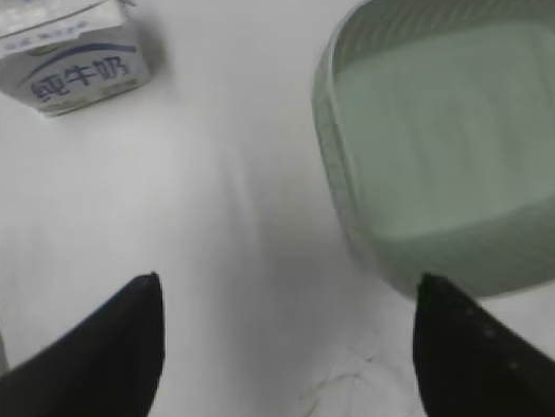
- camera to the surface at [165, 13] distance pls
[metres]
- 0.303 m.
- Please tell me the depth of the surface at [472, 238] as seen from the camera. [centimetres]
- 32.4 cm.
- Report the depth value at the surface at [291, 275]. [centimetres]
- 31.7 cm.
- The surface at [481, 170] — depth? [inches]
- 12.9 in.
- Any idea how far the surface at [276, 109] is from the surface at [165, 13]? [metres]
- 0.086 m.
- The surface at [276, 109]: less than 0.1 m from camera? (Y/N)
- N.
